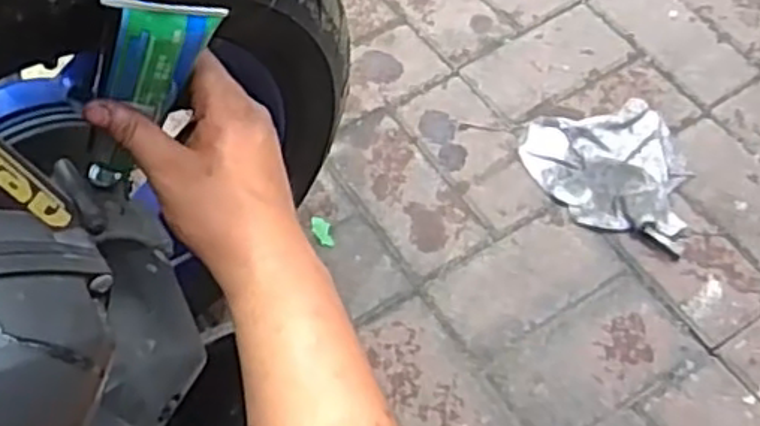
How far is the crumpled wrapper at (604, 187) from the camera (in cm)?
92.6
